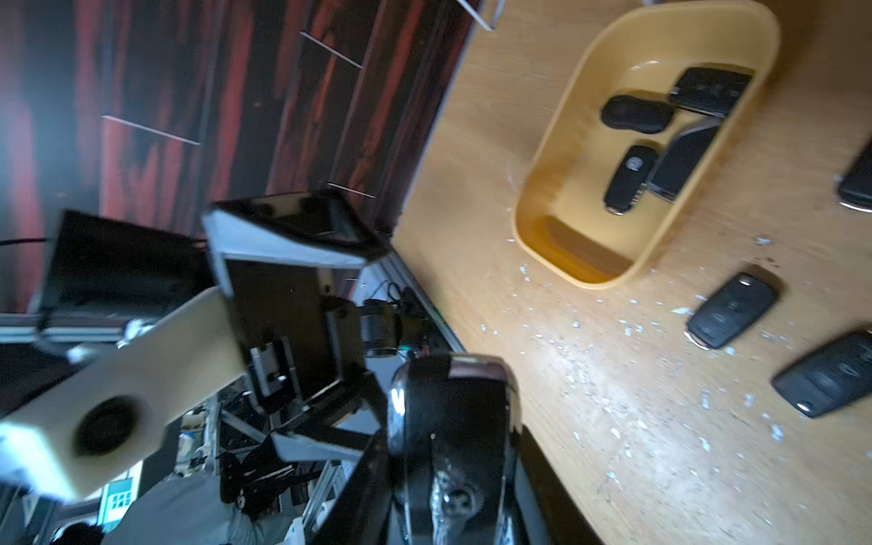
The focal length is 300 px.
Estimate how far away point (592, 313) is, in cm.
35.8
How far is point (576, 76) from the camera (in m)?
0.331
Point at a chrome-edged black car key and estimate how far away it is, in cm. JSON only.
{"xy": [625, 190], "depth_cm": 32.8}
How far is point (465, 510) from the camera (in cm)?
7.3
